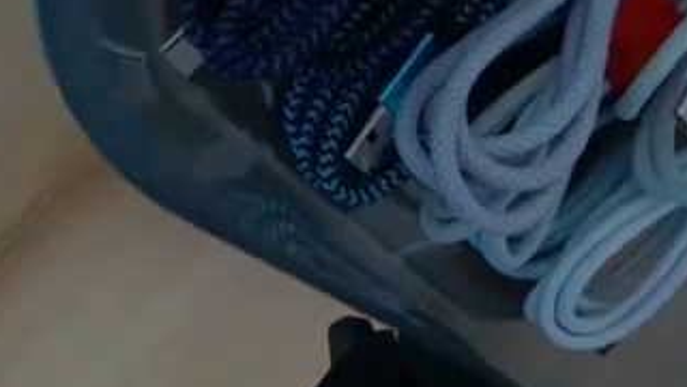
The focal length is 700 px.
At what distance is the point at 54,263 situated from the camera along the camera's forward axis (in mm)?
146

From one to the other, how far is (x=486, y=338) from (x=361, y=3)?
9.6 cm

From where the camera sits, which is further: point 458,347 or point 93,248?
point 458,347

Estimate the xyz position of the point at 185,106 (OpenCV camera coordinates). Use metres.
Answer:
(-0.032, -0.017, 0.142)

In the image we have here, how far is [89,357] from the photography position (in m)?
0.153

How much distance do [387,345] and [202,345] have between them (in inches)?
3.12

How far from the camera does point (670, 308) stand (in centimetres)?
19.9

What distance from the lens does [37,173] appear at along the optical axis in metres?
0.142

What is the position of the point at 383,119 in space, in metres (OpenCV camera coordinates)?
(0.007, -0.013, 0.130)

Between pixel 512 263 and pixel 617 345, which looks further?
pixel 617 345

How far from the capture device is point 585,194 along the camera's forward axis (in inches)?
5.52

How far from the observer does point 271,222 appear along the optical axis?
154 millimetres

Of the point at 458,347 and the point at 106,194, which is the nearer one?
the point at 106,194

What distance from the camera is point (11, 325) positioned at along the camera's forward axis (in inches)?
5.77

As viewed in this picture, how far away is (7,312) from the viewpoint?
0.146m

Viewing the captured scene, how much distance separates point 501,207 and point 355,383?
2.29 inches

